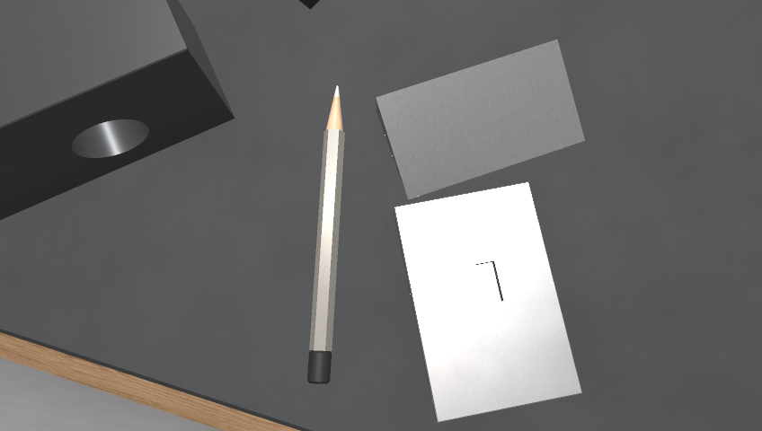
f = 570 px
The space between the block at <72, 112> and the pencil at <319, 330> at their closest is 1.8 inches.
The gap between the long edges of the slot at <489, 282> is 0.3 inches.
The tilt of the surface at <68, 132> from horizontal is 90 deg.
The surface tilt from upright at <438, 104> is 71 deg.
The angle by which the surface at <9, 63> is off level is 0 deg.
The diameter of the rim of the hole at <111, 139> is 1.3 inches.
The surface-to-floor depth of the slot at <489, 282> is 0.2 inches.
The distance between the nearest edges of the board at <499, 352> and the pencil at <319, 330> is 1.0 inches.
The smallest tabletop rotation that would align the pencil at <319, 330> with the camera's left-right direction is 87 deg.
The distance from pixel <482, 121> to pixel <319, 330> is 5.0 inches.
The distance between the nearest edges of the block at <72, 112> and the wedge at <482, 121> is 2.8 inches.
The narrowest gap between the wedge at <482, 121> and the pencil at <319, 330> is 0.7 inches.
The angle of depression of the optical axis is 78 deg.
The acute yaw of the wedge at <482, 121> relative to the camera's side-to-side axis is 19 deg.
